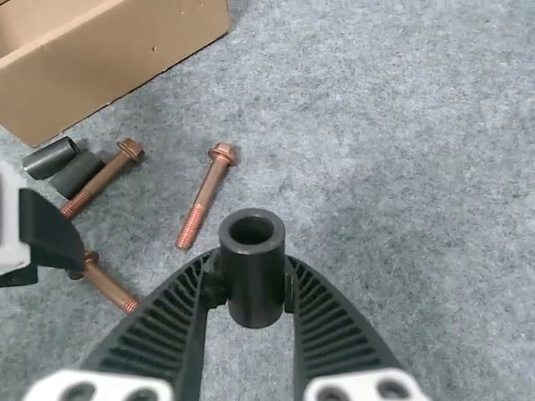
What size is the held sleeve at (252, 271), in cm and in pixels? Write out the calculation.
Real span ≈ 4.1 cm
Edge pixels: (250, 208), (254, 328)
Apparent span = √((254 - 250)² + (328 - 208)²) = 120 px
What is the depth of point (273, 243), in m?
0.11
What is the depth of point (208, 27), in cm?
30.3
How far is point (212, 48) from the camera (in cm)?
31.6
